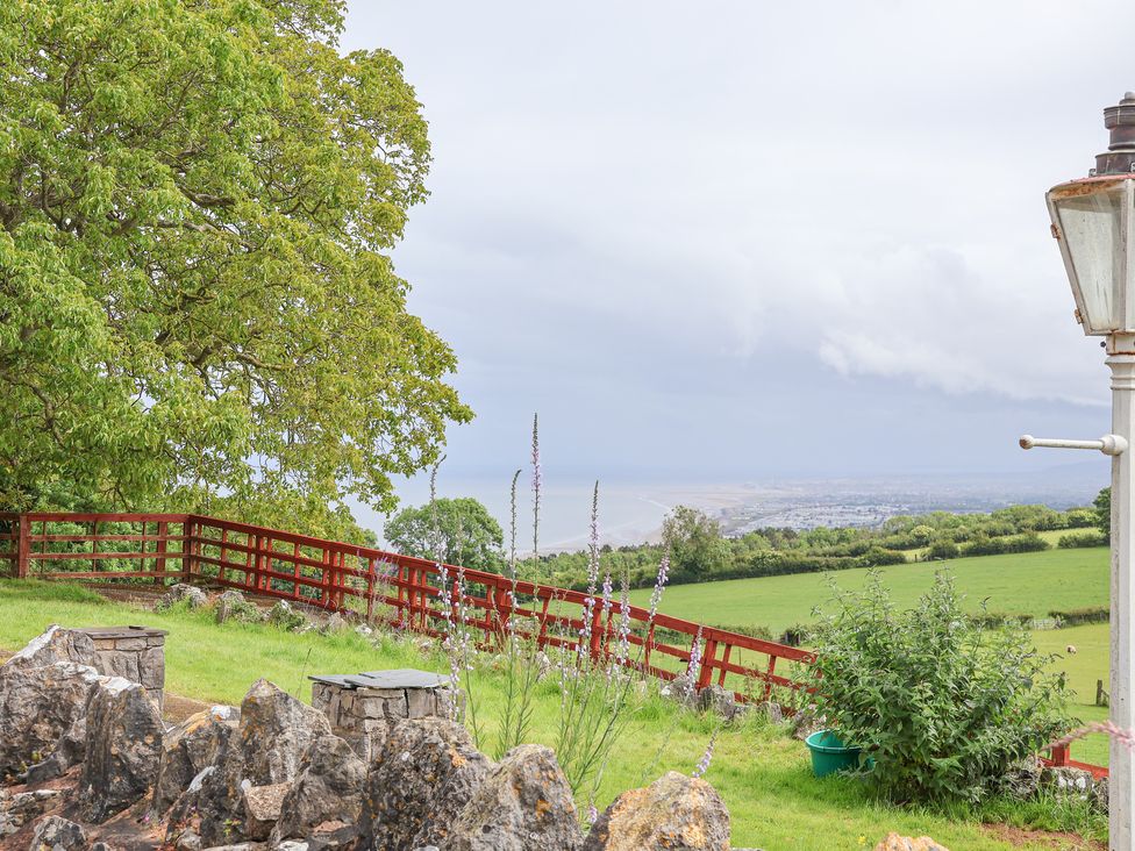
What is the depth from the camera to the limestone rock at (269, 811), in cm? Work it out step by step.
Edges: (265, 785), (265, 839)
Physical size parallel to the image plane ~ 24.0 cm
Size in pixels = 839 - 785 = 54 px
Focal length ~ 1050 px
Depth = focal length * physical size / size in pixels = 1050 * 24.0 / 54 = 466.7 cm
